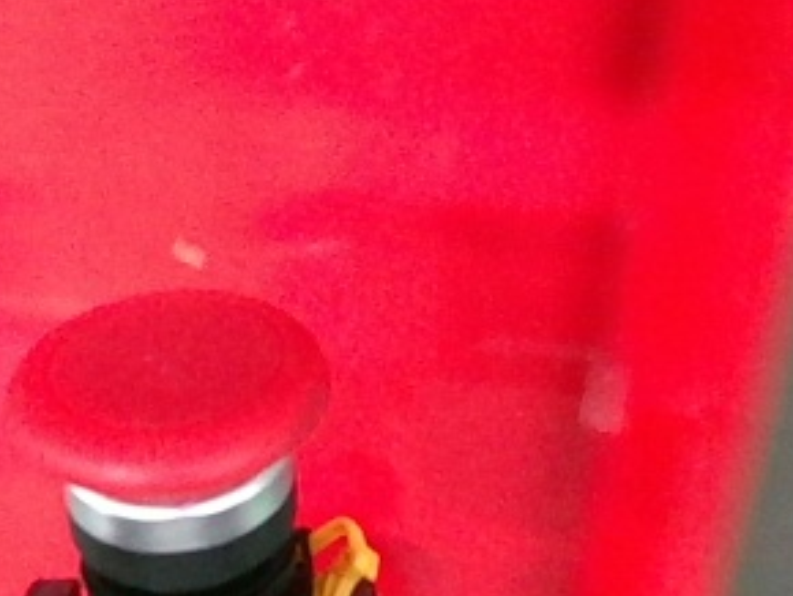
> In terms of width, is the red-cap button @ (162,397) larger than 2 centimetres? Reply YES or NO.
YES
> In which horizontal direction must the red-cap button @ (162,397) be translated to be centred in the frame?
right
